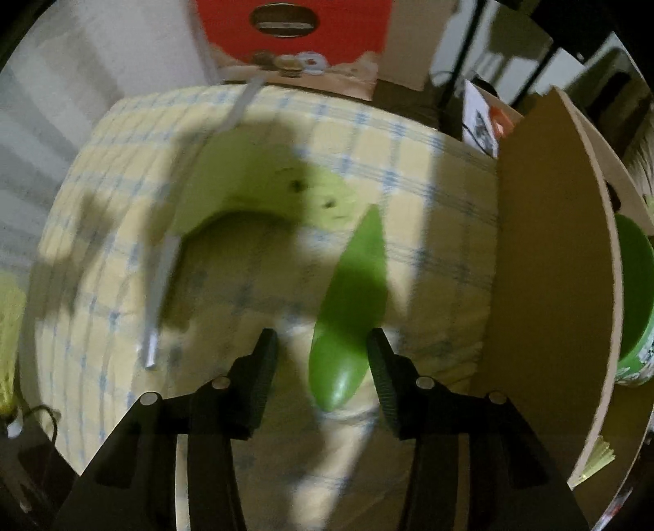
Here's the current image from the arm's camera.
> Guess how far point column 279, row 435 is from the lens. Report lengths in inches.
4.4 in
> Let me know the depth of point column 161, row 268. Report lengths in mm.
125 mm
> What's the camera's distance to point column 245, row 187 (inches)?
4.6 in
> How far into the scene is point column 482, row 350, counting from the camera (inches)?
4.8 in
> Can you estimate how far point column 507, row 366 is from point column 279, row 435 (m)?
0.124 m
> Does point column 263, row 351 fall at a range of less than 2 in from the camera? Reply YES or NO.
NO
